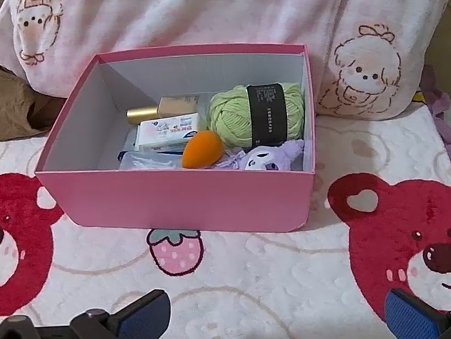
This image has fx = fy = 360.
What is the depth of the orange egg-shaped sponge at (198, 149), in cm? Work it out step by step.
Physical span ≈ 4.5 cm
Endpoints: (184, 149), (223, 149)
Span in the image = 223 - 184 = 39 px
Distance = focal length · physical span / span in the image = 360 · 4.5 / 39 = 41.5 cm
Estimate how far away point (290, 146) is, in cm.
42.6
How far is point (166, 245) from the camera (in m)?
0.391
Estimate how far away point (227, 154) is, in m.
0.414
